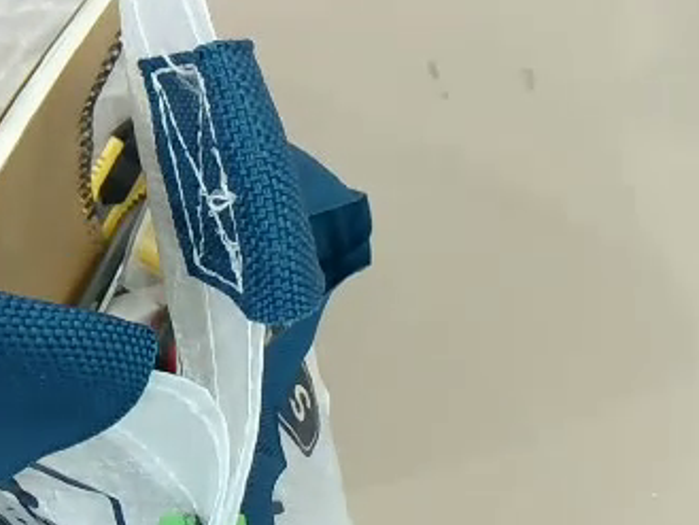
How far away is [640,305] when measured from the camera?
46.7cm

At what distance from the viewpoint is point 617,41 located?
1.436 feet

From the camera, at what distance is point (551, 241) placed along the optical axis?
0.441 metres

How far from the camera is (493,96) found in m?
0.418

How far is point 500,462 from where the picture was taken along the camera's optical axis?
0.452 meters

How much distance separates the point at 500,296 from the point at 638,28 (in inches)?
7.46

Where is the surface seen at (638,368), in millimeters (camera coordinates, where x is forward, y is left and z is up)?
(474, -189, -63)

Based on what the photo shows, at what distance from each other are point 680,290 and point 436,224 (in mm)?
183

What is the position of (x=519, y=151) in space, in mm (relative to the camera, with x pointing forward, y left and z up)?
(427, -96, 64)

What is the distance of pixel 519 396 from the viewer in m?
0.449

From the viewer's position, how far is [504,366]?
0.443 m

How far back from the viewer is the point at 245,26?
0.373 m

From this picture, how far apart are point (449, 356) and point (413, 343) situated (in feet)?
0.079

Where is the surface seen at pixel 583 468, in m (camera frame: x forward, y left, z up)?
(0.473, -0.155, -0.129)

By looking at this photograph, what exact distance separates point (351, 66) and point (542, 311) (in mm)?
178

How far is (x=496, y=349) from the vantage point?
43.9 cm
